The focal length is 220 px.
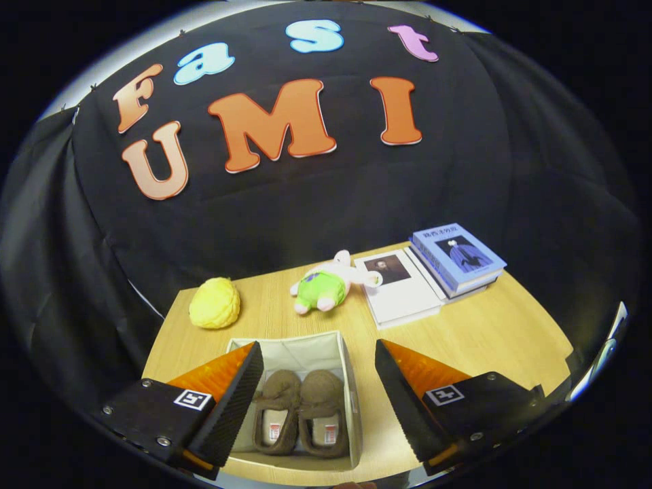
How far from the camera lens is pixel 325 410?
10.13 inches

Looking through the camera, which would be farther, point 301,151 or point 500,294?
point 301,151

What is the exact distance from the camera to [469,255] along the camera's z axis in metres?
0.487

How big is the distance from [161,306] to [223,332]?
69.3cm

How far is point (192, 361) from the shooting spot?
441 millimetres

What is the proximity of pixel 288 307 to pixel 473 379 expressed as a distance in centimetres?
56.0

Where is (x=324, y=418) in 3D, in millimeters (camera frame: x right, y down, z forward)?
(2, 313, 247)

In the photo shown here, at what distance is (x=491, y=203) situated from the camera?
796 millimetres

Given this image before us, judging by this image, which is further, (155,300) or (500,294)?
(155,300)

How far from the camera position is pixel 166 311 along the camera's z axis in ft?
3.019

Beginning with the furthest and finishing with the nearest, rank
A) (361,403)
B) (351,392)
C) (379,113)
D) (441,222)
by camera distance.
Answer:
(441,222) → (379,113) → (361,403) → (351,392)

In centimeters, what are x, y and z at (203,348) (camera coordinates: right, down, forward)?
(-33.7, 32.7, 48.2)

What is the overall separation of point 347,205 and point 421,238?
0.934 feet

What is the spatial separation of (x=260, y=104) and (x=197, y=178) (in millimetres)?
347

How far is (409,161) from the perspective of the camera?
69.5cm

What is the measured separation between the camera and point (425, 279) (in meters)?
0.542

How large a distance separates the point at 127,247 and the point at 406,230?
3.974 feet

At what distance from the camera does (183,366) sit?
0.424m

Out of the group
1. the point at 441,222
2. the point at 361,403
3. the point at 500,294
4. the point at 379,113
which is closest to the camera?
the point at 361,403

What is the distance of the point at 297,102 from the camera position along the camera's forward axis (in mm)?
550

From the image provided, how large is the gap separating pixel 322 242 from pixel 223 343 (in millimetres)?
517

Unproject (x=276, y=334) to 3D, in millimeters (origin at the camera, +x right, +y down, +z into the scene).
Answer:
(-124, 258, 505)
